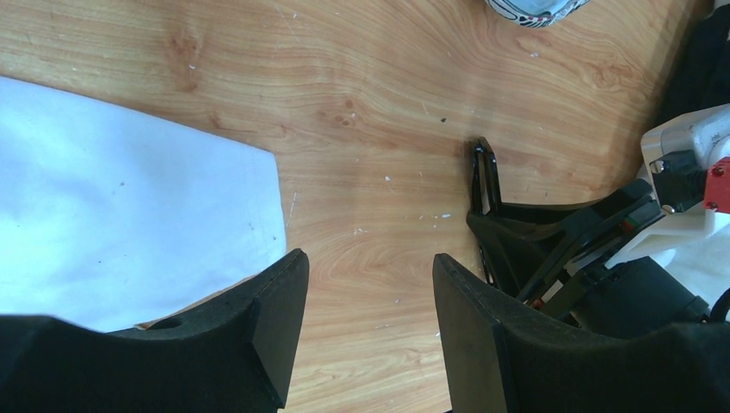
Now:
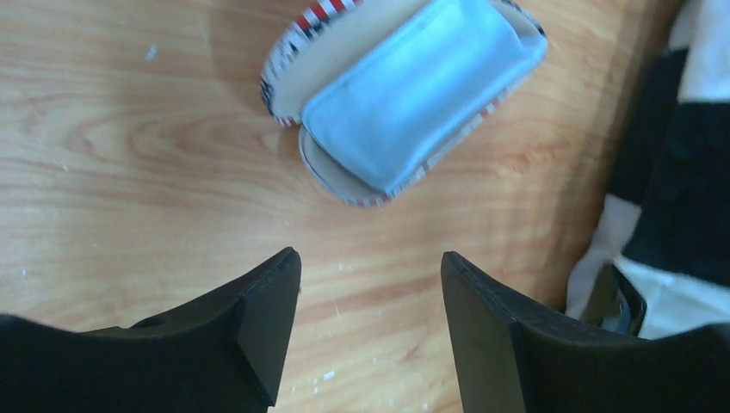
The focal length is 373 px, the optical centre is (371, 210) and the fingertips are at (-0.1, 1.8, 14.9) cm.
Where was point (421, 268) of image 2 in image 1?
[517, 140]
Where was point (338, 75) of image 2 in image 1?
out of view
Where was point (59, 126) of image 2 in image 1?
out of view
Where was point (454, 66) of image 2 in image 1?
out of view
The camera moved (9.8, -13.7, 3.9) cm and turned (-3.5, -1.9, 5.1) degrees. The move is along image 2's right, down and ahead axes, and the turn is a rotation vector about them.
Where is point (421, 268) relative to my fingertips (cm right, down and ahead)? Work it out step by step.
Same point in image 1: (517, 140)
Lens distortion: small
With the camera's turn undone = (517, 140) rotated by (3.5, 1.9, -5.1) degrees = (526, 101)
Disparity in y = 101 - 268 = -167 px
Pixels from centre = 101 - 210 = -109 px
Depth = (focal length * move down - pixels from centre * move ahead) / disparity = (373 * (-13.7) - (-109) * 3.9) / (-167) = (-5110.1 - (-425.1)) / (-167) = -4685 / (-167) = 28.1 cm
Right of the camera = (x - centre x) * depth / focal length = (421 - 371) * 28.1 / 373 = 3.8 cm
Down from the camera = (y - centre y) * depth / focal length = (268 - 210) * 28.1 / 373 = 4.4 cm
From the fingertips = (right, down, depth) - fingertips = (3.8, 4.4, 28.1) - (-0.1, 1.8, 14.9) = (3.9, 2.6, 13.2) cm
Between the fingers? no
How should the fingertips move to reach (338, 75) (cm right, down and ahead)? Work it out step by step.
Same point in image 1: out of view, so can't triangulate
Estimated depth: about 18.7 cm
Right of the camera = (x - centre x) * depth / focal length = (338 - 371) * 18.7 / 373 = -1.7 cm
Down from the camera = (y - centre y) * depth / focal length = (75 - 210) * 18.7 / 373 = -6.8 cm
From the fingertips = (right, down, depth) - fingertips = (-1.7, -6.8, 18.7) - (-0.1, 1.8, 14.9) = (-1.6, -8.6, 3.8) cm
Between the fingers? no
